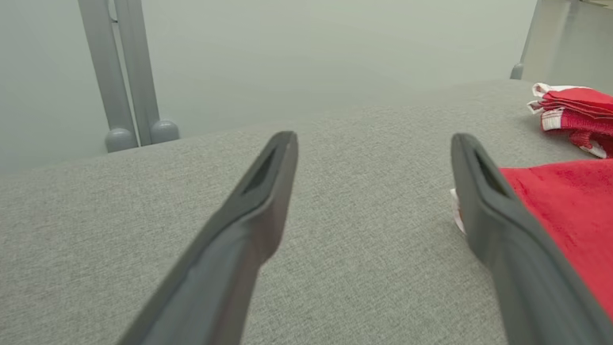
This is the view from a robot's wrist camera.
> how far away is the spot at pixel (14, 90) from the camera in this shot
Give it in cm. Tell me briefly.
About 58.4 cm from the camera.
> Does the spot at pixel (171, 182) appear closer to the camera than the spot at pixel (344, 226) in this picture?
Nope
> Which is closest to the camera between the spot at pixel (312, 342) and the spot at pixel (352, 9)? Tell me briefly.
The spot at pixel (312, 342), I think.
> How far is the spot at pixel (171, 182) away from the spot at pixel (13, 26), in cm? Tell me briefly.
I get 40.4 cm.
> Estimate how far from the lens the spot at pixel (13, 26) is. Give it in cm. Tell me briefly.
Its depth is about 54.2 cm.
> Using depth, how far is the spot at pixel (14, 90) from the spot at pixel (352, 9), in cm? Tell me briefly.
It comes to 56.3 cm.
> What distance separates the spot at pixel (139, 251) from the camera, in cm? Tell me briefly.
Roughly 27.1 cm from the viewpoint.
